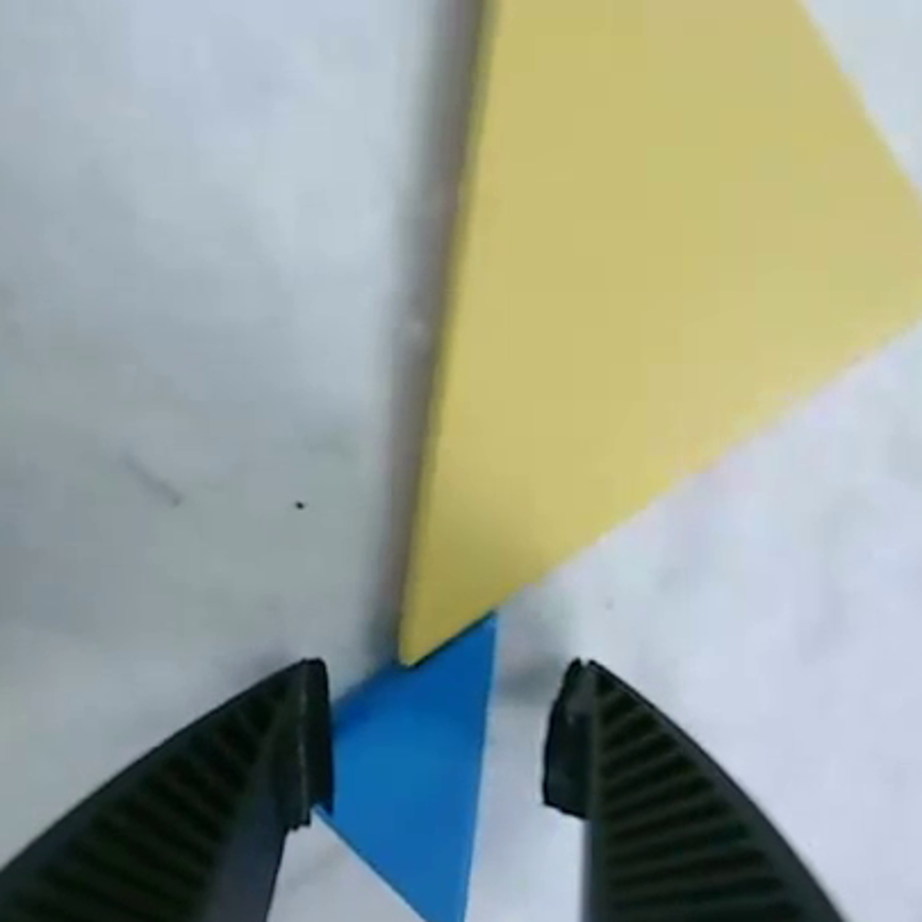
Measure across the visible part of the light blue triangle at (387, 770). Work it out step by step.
Physical span ≈ 1.7 cm
Edge pixels: (334, 765), (481, 781)
Span in the image = sqrt((481 - 334)^2 + (781 - 765)^2) = 148 px
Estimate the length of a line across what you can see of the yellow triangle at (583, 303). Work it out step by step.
Physical span ≈ 3.9 cm
Edge pixels: (469, 133), (695, 469)
Span in the image = sqrt((695 - 469)^2 + (469 - 133)^2) = 405 px
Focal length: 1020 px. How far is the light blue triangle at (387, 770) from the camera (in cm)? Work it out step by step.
Depth = focal length * physical span / span in the image = 1020 * 1.7 / 148 = 11.7 cm
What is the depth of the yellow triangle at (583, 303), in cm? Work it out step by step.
Depth = focal length * physical span / span in the image = 1020 * 3.9 / 405 = 9.8 cm
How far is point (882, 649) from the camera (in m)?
0.12
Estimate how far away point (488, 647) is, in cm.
11.1
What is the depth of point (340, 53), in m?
0.10
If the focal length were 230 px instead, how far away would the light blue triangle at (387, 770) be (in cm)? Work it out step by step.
Depth = focal length * physical span / span in the image = 230 * 1.7 / 148 = 2.6 cm
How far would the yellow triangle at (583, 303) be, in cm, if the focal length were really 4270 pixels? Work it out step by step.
Depth = focal length * physical span / span in the image = 4270 * 3.9 / 405 = 41.1 cm
